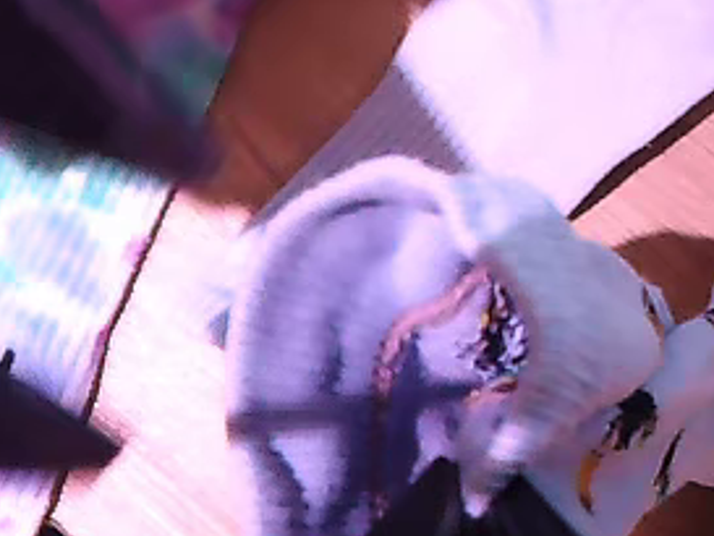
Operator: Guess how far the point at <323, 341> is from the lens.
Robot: Roughly 0.151 m.
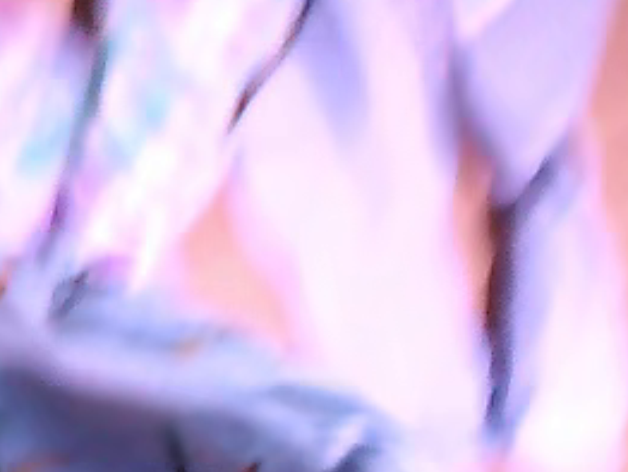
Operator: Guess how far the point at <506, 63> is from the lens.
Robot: Roughly 0.398 m.
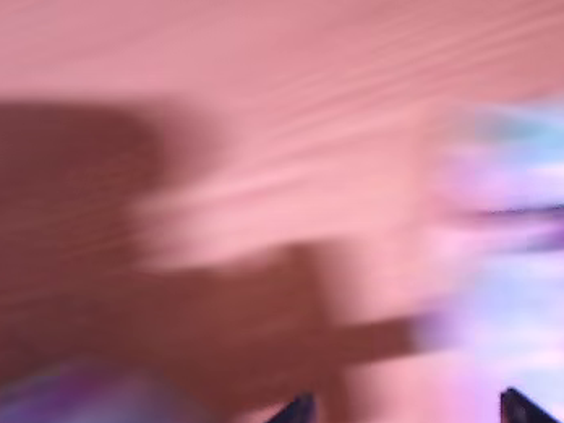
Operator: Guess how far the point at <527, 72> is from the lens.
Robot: Roughly 0.300 m.
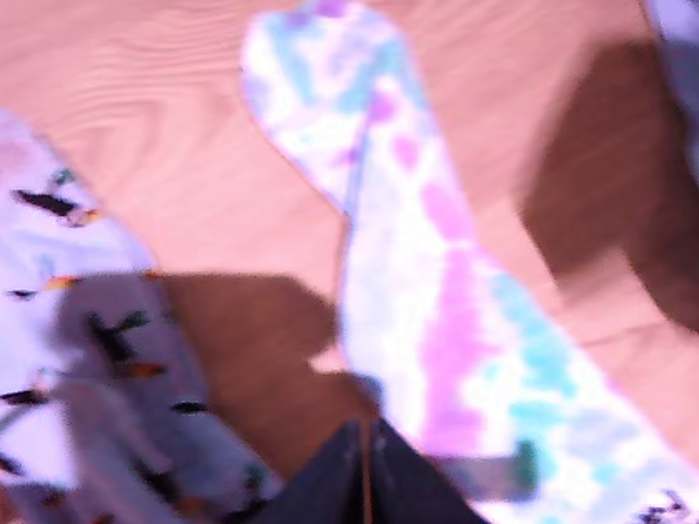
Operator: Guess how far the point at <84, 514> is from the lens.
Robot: Roughly 0.234 m.
